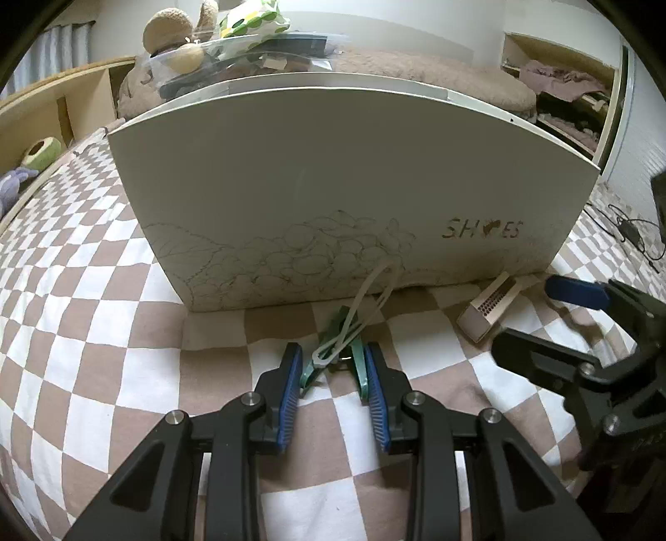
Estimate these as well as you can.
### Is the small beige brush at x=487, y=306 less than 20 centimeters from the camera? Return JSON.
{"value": true}

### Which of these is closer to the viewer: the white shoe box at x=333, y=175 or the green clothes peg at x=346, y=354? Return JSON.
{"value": "white shoe box"}

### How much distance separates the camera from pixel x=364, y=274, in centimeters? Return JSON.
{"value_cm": 13.9}

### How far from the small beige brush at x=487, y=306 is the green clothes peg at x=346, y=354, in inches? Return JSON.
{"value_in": 3.3}

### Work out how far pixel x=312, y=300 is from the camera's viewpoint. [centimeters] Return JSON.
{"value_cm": 14.8}

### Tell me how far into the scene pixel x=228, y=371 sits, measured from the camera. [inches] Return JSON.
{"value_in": 4.5}

